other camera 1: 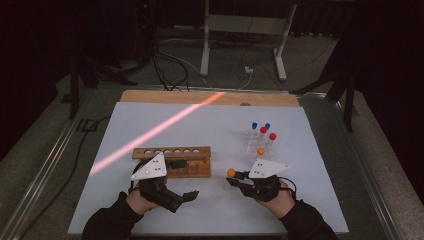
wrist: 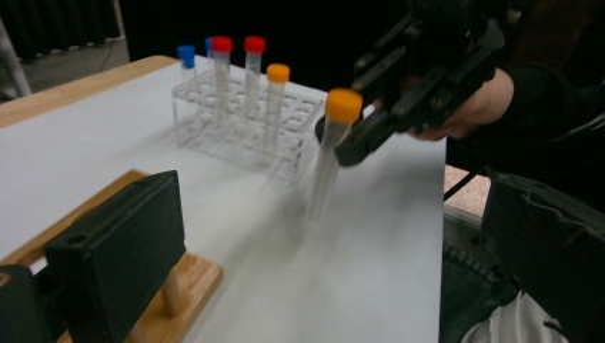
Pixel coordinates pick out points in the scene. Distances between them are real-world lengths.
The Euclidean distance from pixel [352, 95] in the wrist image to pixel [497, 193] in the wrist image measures 11.9 cm.
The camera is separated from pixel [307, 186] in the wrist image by 35.1 cm.
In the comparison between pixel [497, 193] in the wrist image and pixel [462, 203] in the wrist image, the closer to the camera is pixel [497, 193] in the wrist image.
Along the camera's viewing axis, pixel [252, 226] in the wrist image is 29.4 cm out.
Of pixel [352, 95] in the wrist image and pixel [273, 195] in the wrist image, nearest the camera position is pixel [352, 95] in the wrist image.
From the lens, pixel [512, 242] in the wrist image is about 7.6 cm away.
